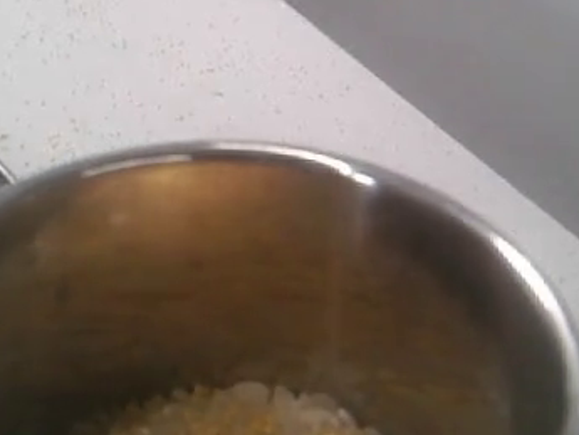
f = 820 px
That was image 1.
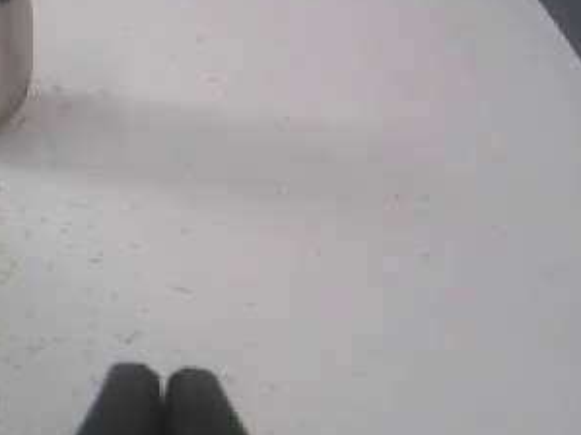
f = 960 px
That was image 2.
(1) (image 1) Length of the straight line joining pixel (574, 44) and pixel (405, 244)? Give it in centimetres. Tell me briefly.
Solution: 93.4 cm or so.
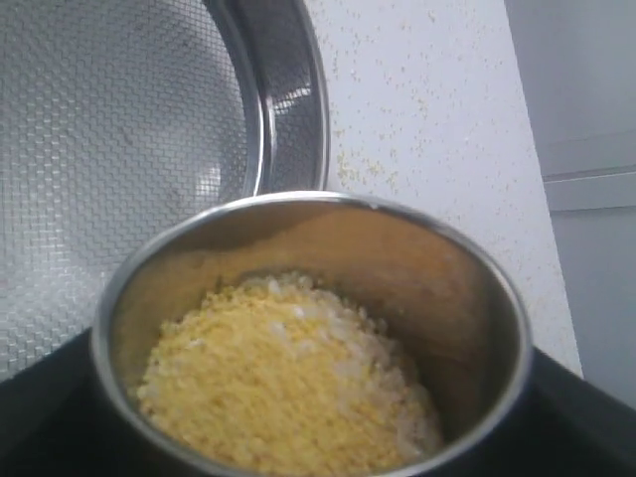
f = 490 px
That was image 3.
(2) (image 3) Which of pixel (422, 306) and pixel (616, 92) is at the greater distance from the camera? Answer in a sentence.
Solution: Pixel (616, 92) sits farther back.
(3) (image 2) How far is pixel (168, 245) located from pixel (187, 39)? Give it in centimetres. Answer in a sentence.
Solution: They're about 19.4 cm apart.
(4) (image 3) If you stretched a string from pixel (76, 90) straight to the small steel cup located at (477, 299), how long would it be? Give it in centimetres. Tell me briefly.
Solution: roughly 16.4 cm
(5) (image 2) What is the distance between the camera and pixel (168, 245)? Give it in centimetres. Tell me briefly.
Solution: About 40.3 cm from the camera.
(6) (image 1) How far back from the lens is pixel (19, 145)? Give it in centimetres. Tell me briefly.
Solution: 45.0 cm or so.
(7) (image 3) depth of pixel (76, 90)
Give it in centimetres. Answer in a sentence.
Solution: I'd estimate 18.7 cm.
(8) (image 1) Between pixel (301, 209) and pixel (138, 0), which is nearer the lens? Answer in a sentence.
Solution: Pixel (301, 209) is closer.
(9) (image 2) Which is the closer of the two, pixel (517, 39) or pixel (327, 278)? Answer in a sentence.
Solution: It's pixel (327, 278).
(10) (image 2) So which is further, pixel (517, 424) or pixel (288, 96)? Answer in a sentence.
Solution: That's pixel (288, 96).
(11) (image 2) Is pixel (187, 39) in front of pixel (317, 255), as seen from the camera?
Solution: nope
